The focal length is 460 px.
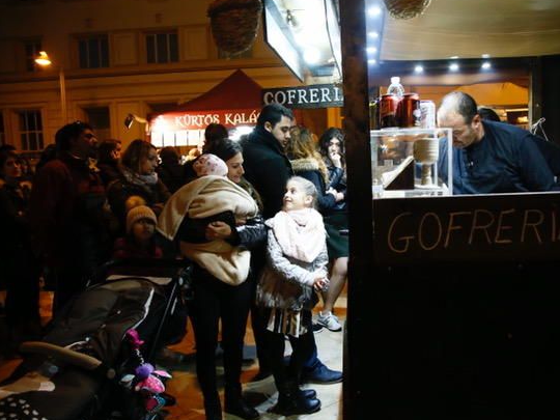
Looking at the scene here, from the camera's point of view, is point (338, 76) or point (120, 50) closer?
point (338, 76)

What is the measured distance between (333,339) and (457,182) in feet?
7.92

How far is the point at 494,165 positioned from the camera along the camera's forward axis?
289cm

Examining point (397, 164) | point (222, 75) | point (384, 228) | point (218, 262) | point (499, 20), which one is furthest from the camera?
point (222, 75)

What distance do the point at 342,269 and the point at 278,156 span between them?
1.75 meters

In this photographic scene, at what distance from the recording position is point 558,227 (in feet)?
5.21

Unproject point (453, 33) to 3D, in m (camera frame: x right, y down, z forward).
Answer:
(1.92, -1.95, 5.05)

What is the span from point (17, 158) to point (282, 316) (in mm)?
4580

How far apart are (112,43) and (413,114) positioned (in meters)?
22.1

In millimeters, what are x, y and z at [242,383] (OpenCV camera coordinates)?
(-327, 1504, 4059)

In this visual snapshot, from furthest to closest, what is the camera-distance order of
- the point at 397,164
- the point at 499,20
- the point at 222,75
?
1. the point at 222,75
2. the point at 499,20
3. the point at 397,164

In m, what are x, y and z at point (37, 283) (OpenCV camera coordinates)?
(-2.71, 0.82, 5.31)

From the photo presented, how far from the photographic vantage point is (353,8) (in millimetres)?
1580

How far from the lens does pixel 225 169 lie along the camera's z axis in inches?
128

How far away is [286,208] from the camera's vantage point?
3428mm

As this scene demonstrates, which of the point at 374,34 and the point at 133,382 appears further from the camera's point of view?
the point at 374,34

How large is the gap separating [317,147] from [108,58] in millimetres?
19441

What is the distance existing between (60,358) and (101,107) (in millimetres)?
21400

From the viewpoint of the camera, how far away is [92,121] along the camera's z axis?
2201 cm

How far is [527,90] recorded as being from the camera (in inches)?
262

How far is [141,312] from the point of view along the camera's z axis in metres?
2.65

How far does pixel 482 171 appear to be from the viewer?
293 centimetres
